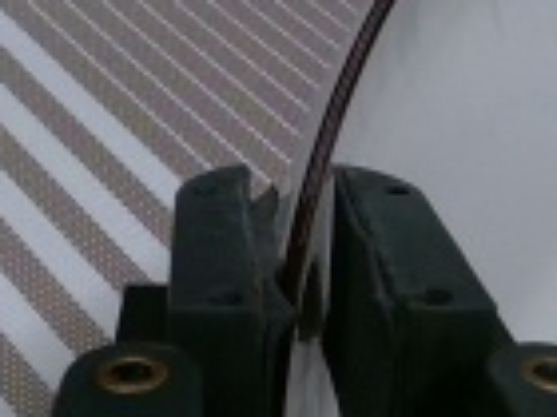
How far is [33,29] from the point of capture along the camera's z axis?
316 millimetres

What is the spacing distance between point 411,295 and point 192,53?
0.863ft

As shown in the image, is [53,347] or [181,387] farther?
[53,347]

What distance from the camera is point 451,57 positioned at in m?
0.127

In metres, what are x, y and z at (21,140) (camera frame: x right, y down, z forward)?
(-0.086, -0.022, 0.281)

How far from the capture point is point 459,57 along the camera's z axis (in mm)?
128

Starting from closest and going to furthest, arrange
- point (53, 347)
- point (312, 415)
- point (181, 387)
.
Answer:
point (181, 387) → point (312, 415) → point (53, 347)

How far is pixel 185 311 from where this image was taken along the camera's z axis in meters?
0.078

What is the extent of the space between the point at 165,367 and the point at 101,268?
190 millimetres

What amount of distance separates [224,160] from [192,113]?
0.080 feet

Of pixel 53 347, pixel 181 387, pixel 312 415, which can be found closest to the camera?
pixel 181 387

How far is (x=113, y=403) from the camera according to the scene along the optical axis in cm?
6.7

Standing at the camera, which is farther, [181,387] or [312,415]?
[312,415]

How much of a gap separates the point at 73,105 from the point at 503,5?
7.76 inches

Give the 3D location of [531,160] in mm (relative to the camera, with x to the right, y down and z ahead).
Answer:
(41, -8, 146)

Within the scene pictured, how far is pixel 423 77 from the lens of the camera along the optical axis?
0.411ft

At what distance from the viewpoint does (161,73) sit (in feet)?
1.039

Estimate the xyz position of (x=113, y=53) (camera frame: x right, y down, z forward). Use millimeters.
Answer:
(-62, -58, 317)

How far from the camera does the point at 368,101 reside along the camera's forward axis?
11.9 cm

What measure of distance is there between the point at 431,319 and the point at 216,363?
2.0cm

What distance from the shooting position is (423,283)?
0.079 metres

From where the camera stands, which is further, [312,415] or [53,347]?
[53,347]
